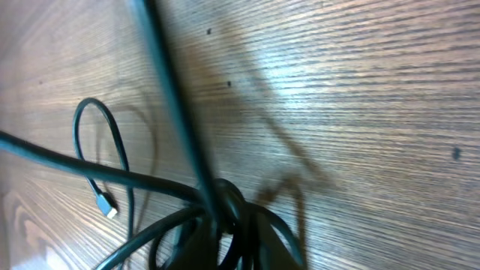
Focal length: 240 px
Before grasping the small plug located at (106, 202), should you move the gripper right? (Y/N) N
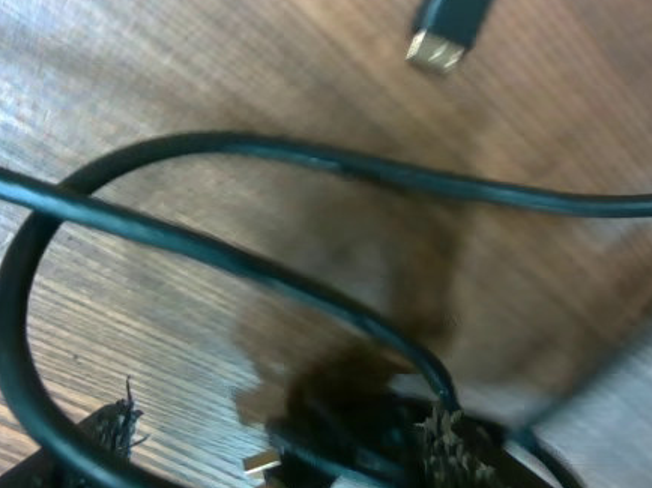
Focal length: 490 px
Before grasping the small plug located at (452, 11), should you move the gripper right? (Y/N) Y
